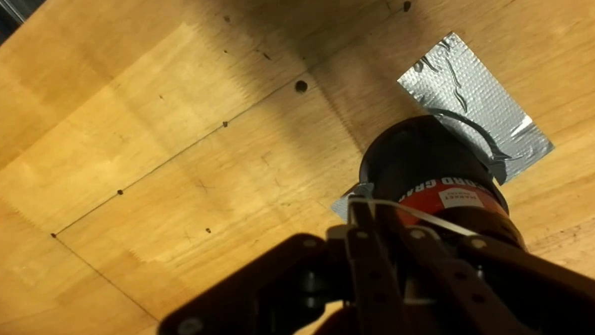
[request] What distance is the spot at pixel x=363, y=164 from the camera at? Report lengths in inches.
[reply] 11.8
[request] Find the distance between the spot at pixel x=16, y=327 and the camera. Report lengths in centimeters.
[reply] 47.2
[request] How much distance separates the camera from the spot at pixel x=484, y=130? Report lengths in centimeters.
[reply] 27.8
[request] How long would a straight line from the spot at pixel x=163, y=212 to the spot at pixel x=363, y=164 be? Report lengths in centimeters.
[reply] 19.6
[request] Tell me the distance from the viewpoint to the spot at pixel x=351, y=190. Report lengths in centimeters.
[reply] 32.0
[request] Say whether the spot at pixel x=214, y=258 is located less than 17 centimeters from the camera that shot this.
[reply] nope
